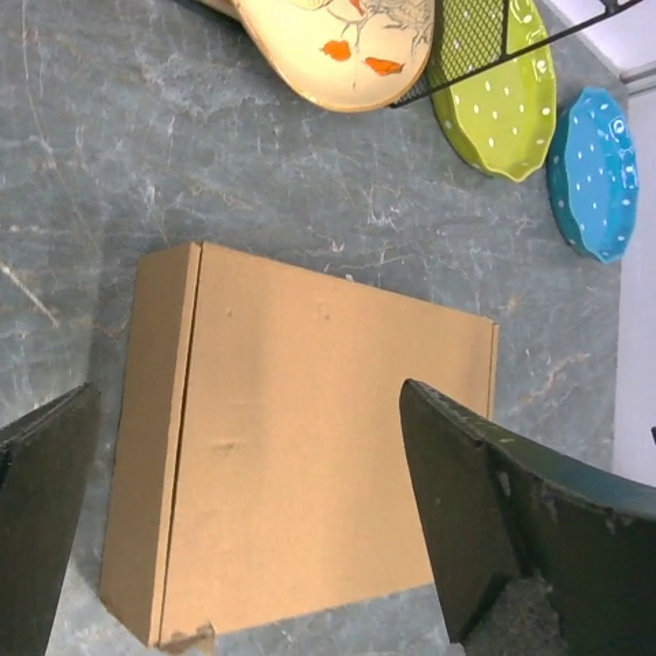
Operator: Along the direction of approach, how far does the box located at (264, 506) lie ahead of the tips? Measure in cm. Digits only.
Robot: 2.0
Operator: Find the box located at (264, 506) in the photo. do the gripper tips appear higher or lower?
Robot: higher
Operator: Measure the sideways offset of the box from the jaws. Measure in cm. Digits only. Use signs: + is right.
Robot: 0.6
